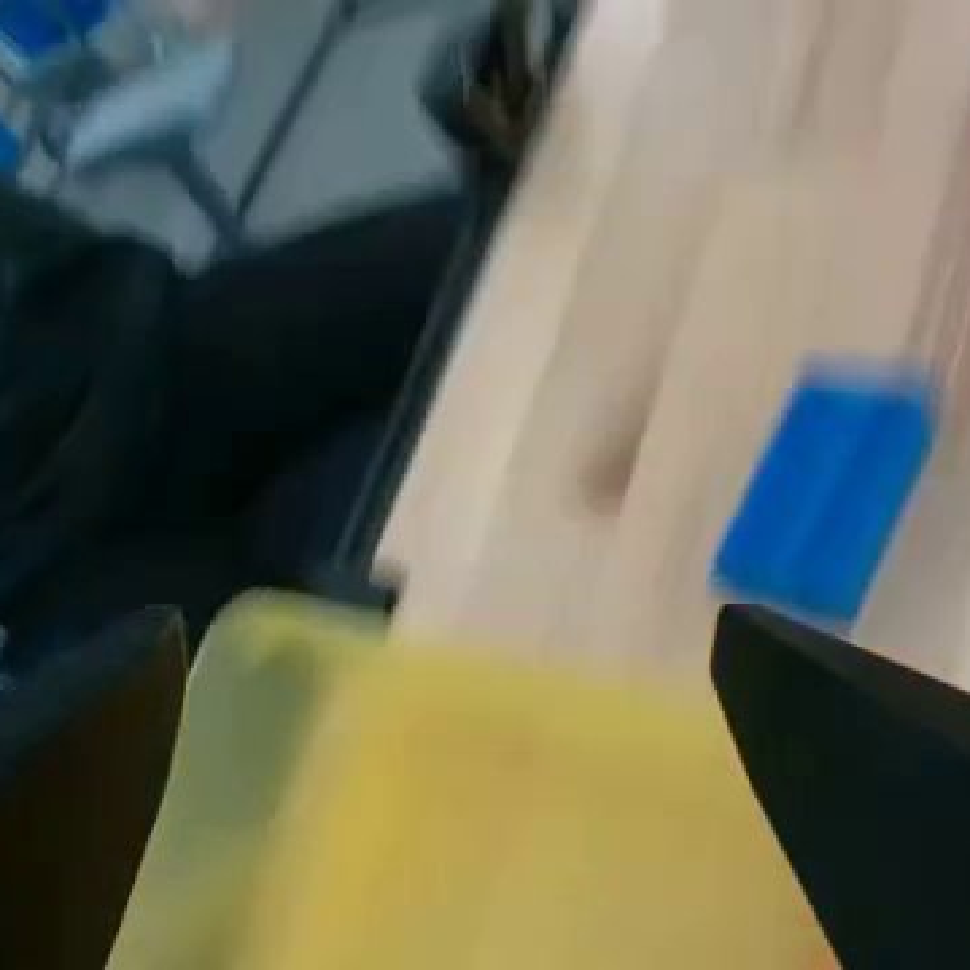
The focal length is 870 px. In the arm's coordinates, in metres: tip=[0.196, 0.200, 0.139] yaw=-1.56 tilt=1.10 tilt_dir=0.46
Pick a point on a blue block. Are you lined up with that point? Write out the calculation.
Blue block: pixel (850, 448)
Where the gripper would land if lowered vertically: (808, 825)
Gap right in the image ≈ 0.036 m
Gap up in the image ≈ 0.081 m
Image right, in the arm's axes = (cos(yaw), sin(yaw)) = (cos(-1.56), sin(-1.56)) = (0.011, -1.000)
Image up, in the arm's axes = (-sin(yaw), cos(yaw)) = (1.000, 0.011)
Move = gap right × image right + gap up × image up = 0.036 × (0.011, -1.000) + 0.081 × (1.000, 0.011) = (0.081, -0.035) m
Target = tip + move = (0.196, 0.200) + (0.081, -0.035) = (0.277, 0.165) m
Distance to move = √(0.081² + (-0.035)²) = 0.088 m
Lined up (within 0.02 m)? 0.088 ≥ 0.02, so no
